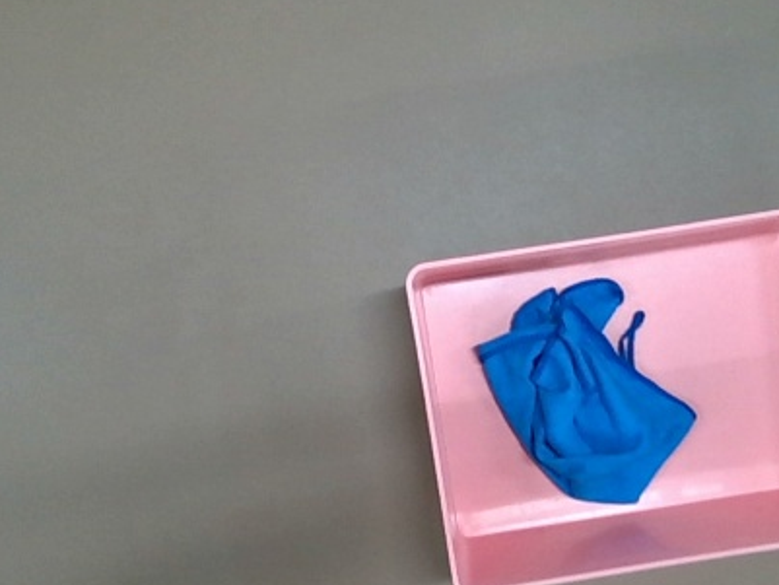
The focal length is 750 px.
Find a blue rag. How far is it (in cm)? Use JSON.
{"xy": [597, 424], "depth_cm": 60.0}
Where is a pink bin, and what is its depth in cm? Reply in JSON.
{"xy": [756, 333], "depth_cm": 62.2}
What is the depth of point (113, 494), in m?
0.632
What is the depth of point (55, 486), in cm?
63.1
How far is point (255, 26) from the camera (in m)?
0.588
